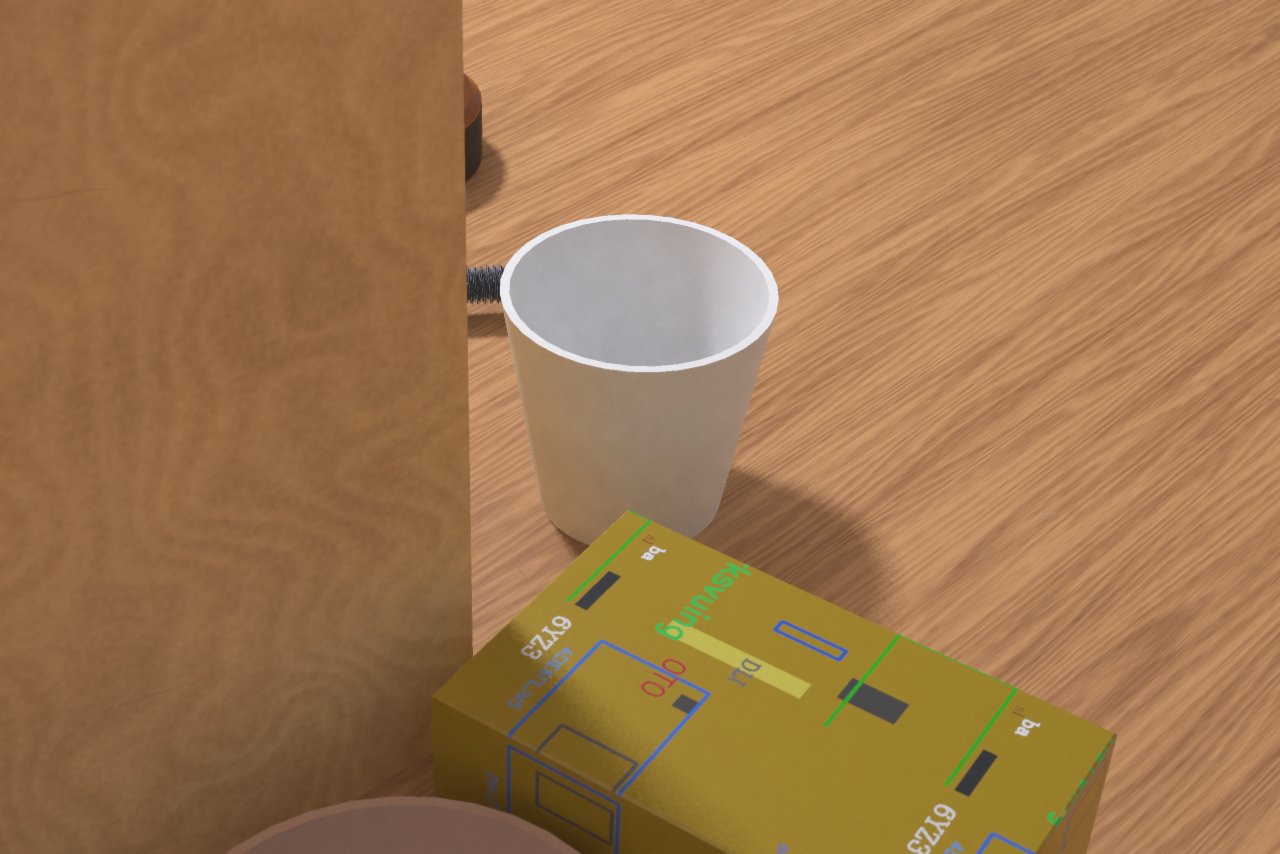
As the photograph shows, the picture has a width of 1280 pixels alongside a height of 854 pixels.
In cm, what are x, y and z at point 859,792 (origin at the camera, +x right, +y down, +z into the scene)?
(5.7, 9.5, 53.2)

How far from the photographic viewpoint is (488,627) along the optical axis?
0.66 meters

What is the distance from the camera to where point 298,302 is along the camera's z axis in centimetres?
48.7

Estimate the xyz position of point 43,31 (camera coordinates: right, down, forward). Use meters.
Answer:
(-0.119, -0.079, 0.405)

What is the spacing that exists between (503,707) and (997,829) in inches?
5.30

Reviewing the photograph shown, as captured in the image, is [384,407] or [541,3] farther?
[541,3]

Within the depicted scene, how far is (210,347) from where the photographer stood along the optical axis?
0.48 meters

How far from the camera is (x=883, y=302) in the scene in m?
0.81

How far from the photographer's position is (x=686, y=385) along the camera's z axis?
635 mm

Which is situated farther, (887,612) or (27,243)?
(887,612)

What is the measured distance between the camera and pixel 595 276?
2.306 feet

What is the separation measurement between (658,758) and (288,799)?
114 millimetres

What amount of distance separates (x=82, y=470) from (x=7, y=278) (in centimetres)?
5.8

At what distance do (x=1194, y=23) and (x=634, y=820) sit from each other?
64.0 centimetres

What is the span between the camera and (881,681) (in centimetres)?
56.5

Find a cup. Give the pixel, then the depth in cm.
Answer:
[635, 413], 64.1 cm

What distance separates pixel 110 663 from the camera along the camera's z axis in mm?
506

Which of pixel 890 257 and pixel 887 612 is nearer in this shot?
pixel 887 612
